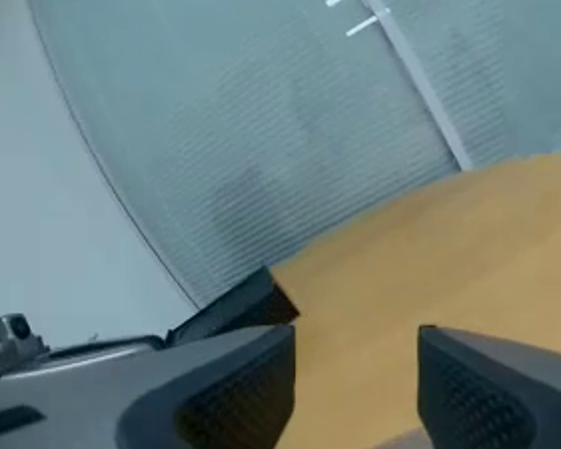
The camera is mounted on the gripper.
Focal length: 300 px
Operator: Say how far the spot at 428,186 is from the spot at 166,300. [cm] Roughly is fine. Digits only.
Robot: 101
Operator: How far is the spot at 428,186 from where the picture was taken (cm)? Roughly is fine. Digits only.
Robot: 67
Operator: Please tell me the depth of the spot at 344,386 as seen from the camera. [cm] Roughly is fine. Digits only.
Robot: 32
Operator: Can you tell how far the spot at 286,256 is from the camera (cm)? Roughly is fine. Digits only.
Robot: 98
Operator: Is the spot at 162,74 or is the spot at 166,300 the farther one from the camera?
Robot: spot at 166,300
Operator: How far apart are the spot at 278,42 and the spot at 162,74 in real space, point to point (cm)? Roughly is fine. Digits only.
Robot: 38
